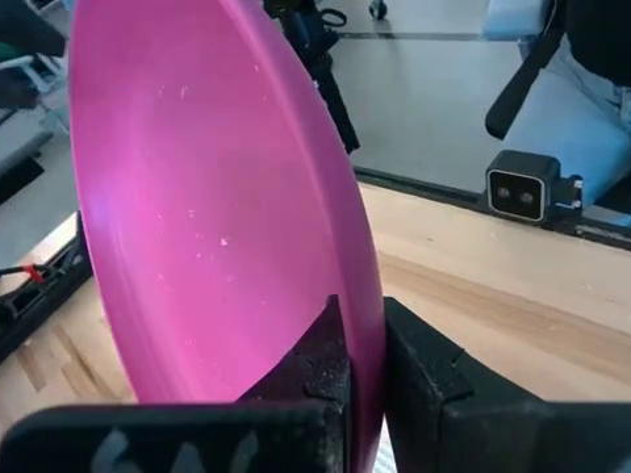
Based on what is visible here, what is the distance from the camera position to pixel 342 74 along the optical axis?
8.191 feet

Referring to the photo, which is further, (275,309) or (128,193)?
(128,193)

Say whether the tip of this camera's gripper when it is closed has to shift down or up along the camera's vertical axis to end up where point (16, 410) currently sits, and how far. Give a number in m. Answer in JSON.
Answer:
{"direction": "down", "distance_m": 0.155}

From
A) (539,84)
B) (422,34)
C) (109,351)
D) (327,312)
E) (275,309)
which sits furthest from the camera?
(422,34)

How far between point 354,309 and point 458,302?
0.273 meters

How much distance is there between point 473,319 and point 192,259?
0.721ft

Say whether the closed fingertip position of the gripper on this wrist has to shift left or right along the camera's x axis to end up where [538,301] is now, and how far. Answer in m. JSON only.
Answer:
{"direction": "right", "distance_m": 0.147}

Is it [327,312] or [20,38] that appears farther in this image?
[20,38]

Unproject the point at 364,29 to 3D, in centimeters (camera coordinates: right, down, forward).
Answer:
(32.0, -134.5, 276.1)

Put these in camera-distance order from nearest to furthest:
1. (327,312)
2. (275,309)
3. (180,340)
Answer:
(327,312) → (275,309) → (180,340)

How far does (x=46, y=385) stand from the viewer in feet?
1.433

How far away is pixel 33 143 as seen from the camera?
80.2cm

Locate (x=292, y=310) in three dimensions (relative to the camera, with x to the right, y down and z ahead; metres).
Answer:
(-0.007, 0.023, 0.131)

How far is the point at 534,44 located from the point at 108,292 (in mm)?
954

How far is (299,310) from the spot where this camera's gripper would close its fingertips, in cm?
2.6

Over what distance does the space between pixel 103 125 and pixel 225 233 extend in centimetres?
7.8

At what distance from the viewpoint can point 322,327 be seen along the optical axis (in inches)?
3.34

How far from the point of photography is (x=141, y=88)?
0.532 feet

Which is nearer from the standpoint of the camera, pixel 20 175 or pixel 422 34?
pixel 20 175

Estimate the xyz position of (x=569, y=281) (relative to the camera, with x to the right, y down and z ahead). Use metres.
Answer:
(0.184, 0.033, 0.301)

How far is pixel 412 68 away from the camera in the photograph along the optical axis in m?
2.238

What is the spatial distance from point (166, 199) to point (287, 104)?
119 millimetres

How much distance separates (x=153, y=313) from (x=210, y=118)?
0.106 m

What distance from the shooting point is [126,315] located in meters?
0.211

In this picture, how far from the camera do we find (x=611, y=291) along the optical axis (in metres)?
0.286

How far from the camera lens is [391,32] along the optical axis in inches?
102.30

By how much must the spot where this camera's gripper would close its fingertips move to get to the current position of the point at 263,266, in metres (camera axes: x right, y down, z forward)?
(-0.030, -0.010, 0.033)
